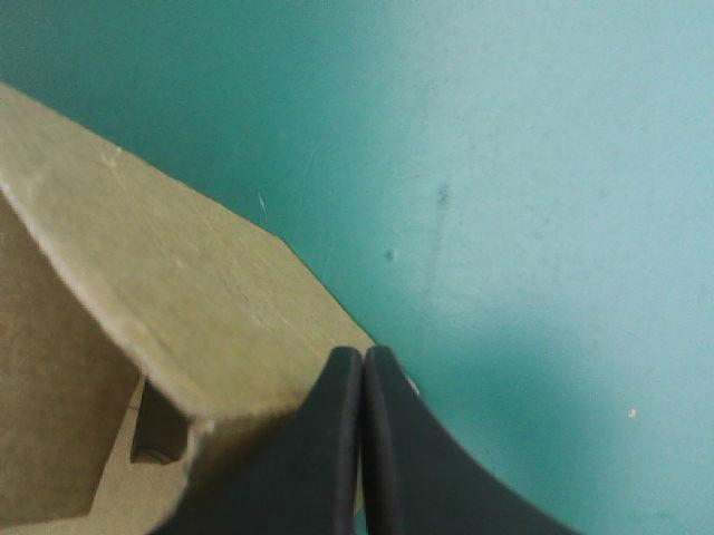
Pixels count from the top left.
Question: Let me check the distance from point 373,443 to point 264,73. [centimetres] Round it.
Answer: The distance is about 25 cm.

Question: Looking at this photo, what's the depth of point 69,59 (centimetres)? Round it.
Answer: Looks like 34 cm.

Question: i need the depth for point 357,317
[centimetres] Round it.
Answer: I'd say 26 cm.

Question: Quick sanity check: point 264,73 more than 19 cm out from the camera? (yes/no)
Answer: yes

